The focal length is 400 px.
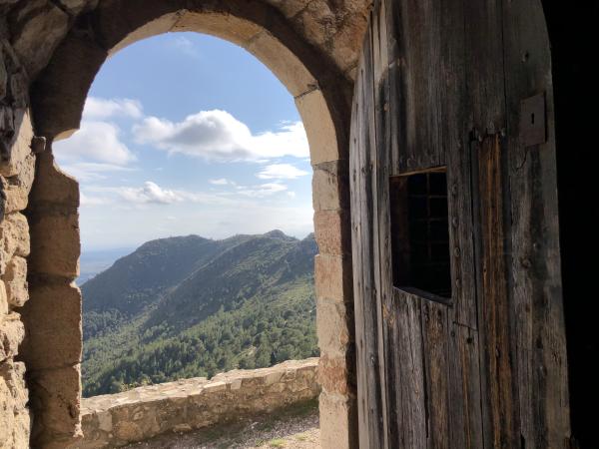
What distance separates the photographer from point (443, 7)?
3.99ft

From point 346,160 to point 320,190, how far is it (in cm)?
29

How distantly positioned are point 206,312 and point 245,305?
5.92 meters

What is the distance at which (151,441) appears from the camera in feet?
14.0

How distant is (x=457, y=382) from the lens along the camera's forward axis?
1.16m

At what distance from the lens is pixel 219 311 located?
26344mm

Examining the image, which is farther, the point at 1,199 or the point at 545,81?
the point at 1,199

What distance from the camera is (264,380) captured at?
15.9 ft

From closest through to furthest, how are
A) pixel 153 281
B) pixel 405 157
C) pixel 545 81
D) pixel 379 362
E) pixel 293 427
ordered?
1. pixel 545 81
2. pixel 405 157
3. pixel 379 362
4. pixel 293 427
5. pixel 153 281

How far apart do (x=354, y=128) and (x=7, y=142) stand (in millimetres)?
1535

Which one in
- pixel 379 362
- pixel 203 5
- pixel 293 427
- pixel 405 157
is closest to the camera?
pixel 405 157

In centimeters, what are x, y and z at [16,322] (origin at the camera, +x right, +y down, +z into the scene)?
(-117, 41, 164)

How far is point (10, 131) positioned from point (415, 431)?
1.85m

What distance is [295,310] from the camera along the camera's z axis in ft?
55.8

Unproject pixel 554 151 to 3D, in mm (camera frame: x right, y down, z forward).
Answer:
(514, -148, 796)

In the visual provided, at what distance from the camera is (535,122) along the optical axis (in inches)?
33.1

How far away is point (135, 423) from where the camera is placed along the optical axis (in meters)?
4.25

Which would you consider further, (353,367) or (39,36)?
(353,367)

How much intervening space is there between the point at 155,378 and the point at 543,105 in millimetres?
14787

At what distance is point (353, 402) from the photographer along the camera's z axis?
97.9 inches

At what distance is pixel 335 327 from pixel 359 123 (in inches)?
52.0

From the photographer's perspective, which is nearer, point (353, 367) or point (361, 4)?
point (361, 4)

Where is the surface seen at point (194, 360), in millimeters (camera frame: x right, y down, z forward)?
(-3860, 4994, 14492)
